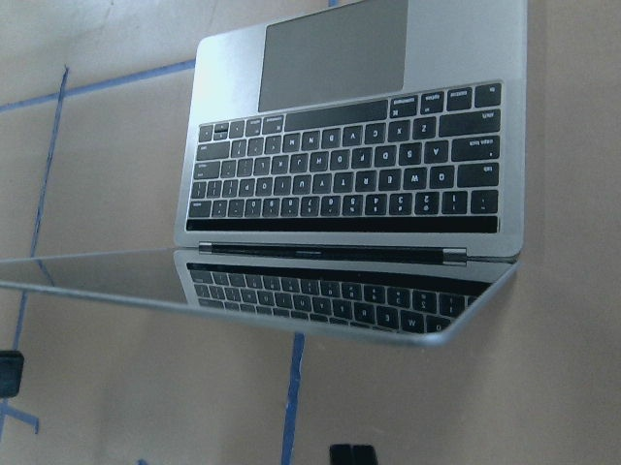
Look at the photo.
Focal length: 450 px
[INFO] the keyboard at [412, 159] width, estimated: 103 millimeters
